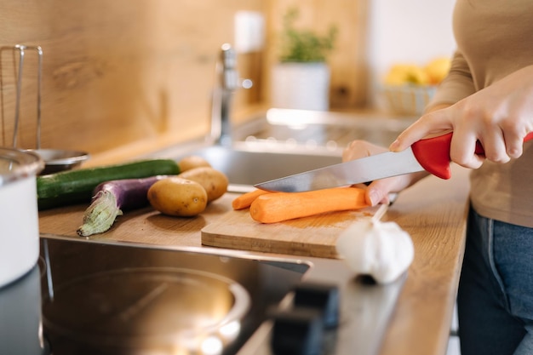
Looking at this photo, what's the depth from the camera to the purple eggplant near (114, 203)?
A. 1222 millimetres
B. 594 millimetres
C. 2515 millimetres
A
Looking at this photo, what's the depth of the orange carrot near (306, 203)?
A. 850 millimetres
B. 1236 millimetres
B
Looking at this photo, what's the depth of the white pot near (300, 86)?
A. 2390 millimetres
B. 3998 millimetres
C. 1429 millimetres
A
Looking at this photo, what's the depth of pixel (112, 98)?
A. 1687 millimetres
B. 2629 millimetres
A
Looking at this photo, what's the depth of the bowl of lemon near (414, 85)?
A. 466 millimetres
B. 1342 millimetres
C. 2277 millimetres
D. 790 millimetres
C
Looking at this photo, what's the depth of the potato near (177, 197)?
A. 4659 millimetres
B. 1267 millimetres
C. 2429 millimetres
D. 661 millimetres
B
